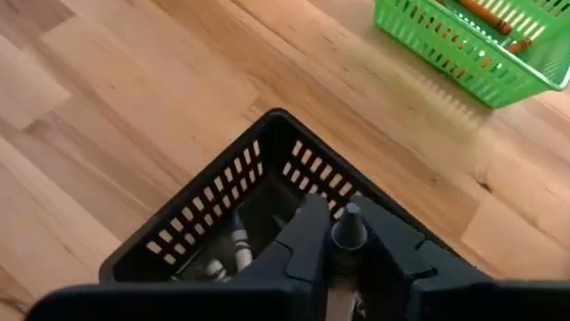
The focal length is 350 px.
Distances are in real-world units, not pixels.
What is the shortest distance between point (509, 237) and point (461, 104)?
0.105 m

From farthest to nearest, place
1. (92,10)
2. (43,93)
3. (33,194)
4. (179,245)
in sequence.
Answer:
(92,10), (43,93), (33,194), (179,245)

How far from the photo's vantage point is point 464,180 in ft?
0.792

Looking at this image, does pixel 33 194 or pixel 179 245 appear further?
pixel 33 194

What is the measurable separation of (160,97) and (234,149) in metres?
0.095

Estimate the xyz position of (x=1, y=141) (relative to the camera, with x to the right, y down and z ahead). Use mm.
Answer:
(-167, -12, 217)

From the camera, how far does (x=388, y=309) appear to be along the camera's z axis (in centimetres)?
7.2

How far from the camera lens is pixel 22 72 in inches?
9.21

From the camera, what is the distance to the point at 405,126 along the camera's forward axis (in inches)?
9.93

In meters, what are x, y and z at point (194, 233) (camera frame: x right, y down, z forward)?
(-0.047, 0.038, 0.187)

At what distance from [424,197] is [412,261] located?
185mm

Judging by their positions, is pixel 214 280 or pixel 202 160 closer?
pixel 214 280

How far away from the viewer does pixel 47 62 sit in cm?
23.9

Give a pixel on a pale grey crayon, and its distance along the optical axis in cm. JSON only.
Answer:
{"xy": [345, 224], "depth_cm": 8.2}

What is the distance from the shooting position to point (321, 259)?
0.225ft

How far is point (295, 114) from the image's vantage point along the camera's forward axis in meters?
0.245

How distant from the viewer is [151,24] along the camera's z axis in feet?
0.851

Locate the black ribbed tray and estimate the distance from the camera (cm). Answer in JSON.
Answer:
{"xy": [193, 224], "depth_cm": 18.0}

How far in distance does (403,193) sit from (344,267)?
0.163 metres
